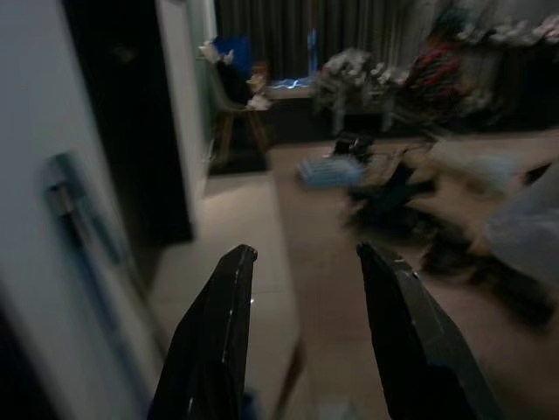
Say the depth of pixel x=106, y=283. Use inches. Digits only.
26.4

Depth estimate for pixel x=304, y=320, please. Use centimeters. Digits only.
28.6

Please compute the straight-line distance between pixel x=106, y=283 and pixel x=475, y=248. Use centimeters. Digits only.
61.9

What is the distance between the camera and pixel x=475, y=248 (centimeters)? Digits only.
36.7

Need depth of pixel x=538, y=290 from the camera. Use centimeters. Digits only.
29.6

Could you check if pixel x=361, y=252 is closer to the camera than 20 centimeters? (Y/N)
Y

